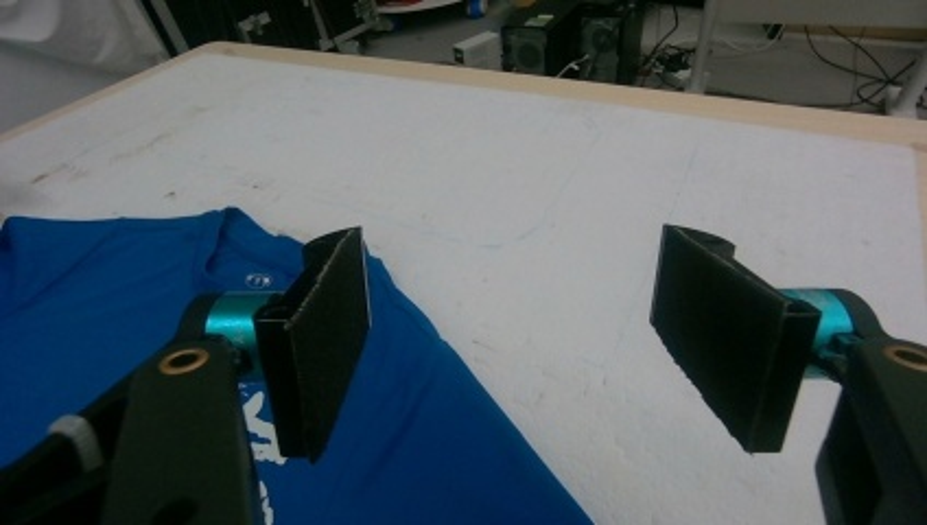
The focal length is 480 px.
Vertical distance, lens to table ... 19.6 cm.
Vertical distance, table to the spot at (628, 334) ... 0.0 cm.
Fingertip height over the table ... 11.3 cm.
